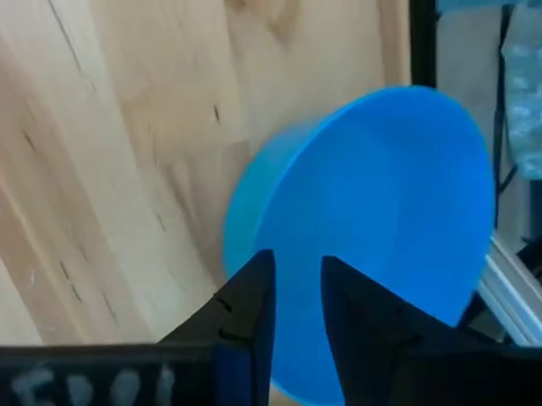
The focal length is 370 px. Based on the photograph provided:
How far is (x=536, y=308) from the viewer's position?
180 mm

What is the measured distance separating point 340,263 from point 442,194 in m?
0.095

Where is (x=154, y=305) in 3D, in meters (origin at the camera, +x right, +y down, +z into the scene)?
(-0.044, 0.038, 0.136)

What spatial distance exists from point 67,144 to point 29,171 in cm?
1.3

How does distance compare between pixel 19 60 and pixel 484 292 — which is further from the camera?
pixel 484 292

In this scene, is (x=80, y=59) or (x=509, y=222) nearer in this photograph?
(x=80, y=59)

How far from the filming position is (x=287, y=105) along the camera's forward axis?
0.148 m

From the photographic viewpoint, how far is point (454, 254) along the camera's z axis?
172mm

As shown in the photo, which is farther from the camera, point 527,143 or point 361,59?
point 527,143

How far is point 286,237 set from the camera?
0.157m

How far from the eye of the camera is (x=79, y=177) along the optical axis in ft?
0.370

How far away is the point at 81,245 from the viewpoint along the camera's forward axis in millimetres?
117

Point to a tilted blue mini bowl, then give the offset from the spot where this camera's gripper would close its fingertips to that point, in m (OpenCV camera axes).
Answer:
(376, 226), offset (0.043, -0.009, 0.070)

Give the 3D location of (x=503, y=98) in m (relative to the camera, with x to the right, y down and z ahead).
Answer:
(1.035, -0.466, 1.635)

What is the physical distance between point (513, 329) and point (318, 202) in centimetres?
12.5

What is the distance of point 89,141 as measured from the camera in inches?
4.41

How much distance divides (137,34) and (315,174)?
3.32 inches

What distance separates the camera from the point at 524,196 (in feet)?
6.283
